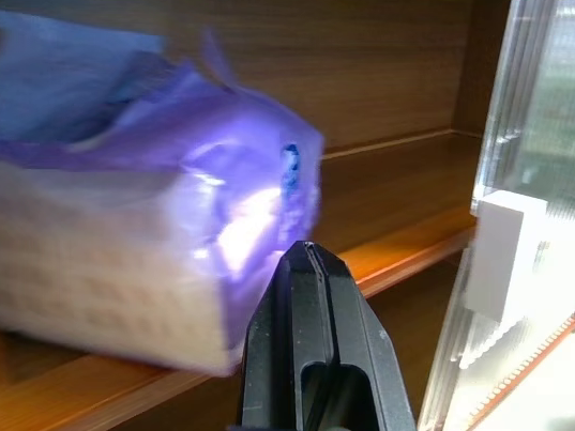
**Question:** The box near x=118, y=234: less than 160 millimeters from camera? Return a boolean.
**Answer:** true

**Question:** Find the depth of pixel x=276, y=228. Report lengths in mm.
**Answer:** about 119 millimeters

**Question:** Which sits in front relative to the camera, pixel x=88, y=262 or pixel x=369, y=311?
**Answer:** pixel x=369, y=311

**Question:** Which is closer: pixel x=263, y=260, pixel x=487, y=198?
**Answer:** pixel x=263, y=260

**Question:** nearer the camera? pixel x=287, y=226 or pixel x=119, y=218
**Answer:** pixel x=119, y=218

